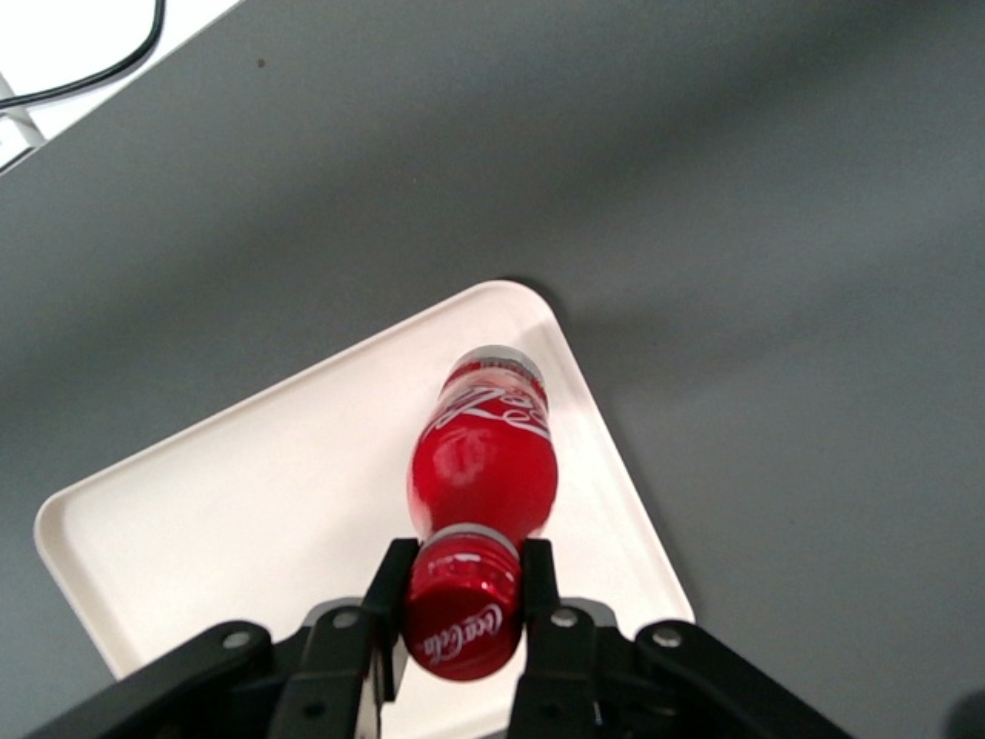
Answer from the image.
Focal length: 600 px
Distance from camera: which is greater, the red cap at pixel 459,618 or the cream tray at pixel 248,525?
the cream tray
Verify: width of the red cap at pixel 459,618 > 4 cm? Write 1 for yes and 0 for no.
0
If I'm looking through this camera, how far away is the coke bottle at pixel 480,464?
16.8 cm
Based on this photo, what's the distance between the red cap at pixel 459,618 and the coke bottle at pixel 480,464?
5.3 cm
